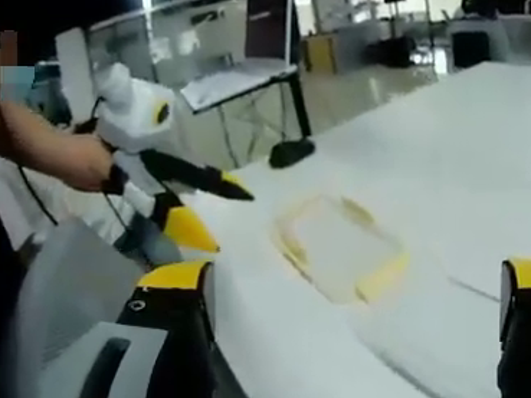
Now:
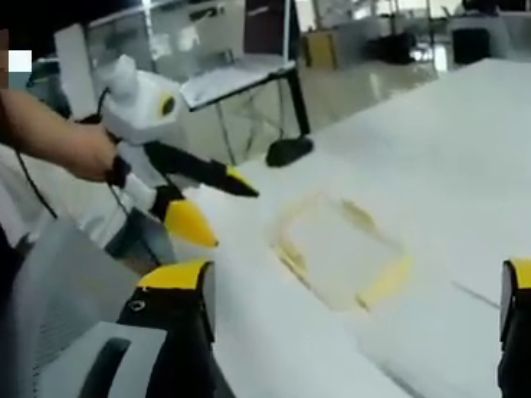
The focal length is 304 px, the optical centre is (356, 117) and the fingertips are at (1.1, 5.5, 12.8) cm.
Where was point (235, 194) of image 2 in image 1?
[231, 198]
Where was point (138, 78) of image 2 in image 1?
[133, 86]
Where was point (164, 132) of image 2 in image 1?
[159, 140]
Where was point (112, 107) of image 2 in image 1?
[108, 115]
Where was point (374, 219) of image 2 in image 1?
[373, 215]
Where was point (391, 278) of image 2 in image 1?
[390, 274]
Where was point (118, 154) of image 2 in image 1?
[115, 163]
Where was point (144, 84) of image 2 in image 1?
[139, 92]
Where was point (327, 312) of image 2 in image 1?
[328, 305]
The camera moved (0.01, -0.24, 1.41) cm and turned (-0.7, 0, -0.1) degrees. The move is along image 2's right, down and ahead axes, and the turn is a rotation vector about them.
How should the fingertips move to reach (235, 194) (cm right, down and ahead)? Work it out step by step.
Same point in image 1: (231, 198)
Lens distortion: too large to triangulate
Estimated depth ≈ 31.6 cm
Right of the camera ≈ -13.7 cm
Down from the camera ≈ 8.7 cm
From the fingertips = (right, down, depth) - fingertips = (-13.7, 8.7, 31.6) - (1.1, 5.5, 12.8) = (-14.8, 3.2, 18.8) cm
Is that point where the fingertips would close? no
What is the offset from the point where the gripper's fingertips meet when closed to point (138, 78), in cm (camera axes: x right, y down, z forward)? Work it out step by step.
Same point in image 1: (133, 86)
Lens distortion: too large to triangulate
Estimated depth ≈ 24.0 cm
Right of the camera ≈ -21.3 cm
Down from the camera ≈ -3.9 cm
From the fingertips = (right, down, depth) - fingertips = (-21.3, -3.9, 24.0) - (1.1, 5.5, 12.8) = (-22.4, -9.4, 11.2) cm
Is that point where the fingertips would close? no
